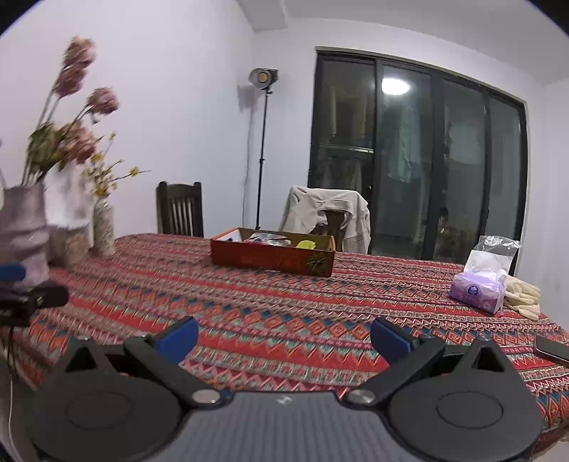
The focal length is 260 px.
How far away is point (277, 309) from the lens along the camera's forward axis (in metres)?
0.474

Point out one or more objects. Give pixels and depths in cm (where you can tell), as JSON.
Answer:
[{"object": "packets", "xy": [273, 239]}, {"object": "phone", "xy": [552, 349]}, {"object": "purple tissue pack", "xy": [478, 290], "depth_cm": 48.8}]

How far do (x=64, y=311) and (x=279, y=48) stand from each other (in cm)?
256.3

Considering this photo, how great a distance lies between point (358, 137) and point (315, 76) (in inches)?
26.92

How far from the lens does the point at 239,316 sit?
0.437 metres

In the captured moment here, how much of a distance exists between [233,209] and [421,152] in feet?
5.727

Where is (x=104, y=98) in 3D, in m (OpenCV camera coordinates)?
(-0.432, -0.376, 0.431)

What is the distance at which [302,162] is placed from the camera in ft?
6.901

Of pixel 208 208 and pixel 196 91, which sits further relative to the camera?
pixel 208 208

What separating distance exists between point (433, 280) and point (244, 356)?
607 millimetres

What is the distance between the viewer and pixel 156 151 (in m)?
1.053

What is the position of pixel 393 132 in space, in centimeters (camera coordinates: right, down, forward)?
(97.6, -112.5, 205.1)

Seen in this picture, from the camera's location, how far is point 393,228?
2.267 meters

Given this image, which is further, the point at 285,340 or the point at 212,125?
the point at 212,125

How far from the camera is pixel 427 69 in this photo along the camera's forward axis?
69.51 inches

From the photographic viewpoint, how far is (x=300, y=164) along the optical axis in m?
2.108

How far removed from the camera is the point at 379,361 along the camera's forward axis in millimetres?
330

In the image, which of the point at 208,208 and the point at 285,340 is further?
the point at 208,208
